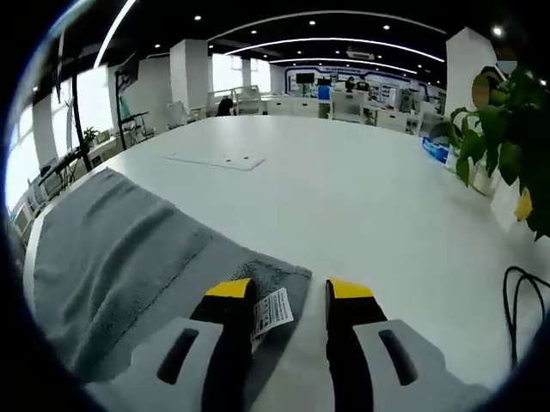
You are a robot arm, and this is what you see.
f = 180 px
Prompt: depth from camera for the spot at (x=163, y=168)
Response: 31.8 centimeters.

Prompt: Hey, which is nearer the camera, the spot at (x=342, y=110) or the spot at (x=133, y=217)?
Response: The spot at (x=133, y=217).

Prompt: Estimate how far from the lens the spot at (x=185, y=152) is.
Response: 39.8 centimeters.

